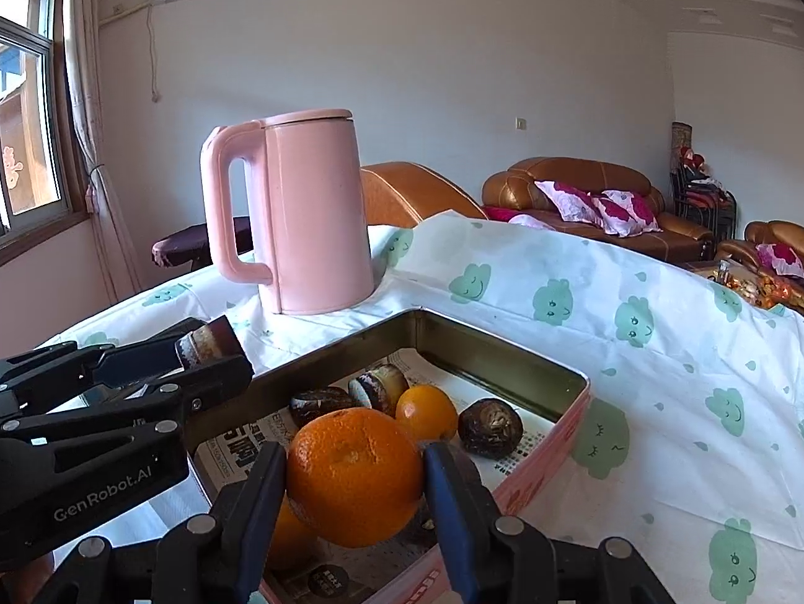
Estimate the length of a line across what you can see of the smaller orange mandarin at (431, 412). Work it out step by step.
Real size ≈ 3.5 cm
Opposite edges: (395, 412), (456, 412)
Size in the image = 456 - 395 = 61 px
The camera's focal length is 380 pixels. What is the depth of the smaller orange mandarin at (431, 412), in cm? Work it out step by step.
Depth = focal length * real size / size in the image = 380 * 3.5 / 61 = 21.8 cm
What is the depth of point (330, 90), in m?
1.945
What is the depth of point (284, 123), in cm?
31.4
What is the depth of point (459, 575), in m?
0.068
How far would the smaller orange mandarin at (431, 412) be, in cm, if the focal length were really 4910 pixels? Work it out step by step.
Depth = focal length * real size / size in the image = 4910 * 3.5 / 61 = 281.7 cm
